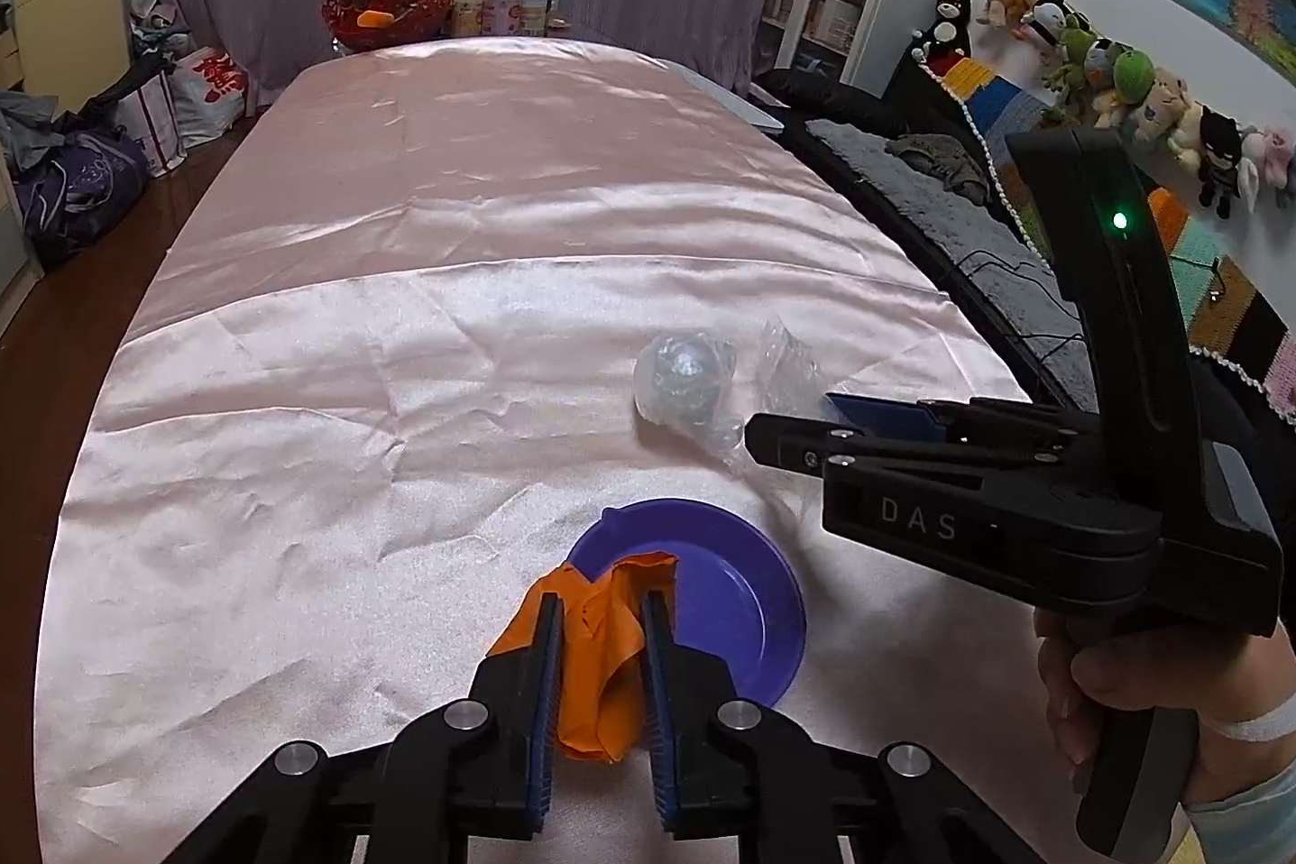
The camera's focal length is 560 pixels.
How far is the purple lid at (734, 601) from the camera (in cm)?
18.2
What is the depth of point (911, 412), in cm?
17.8
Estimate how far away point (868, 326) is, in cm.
28.7
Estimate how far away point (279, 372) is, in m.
0.21
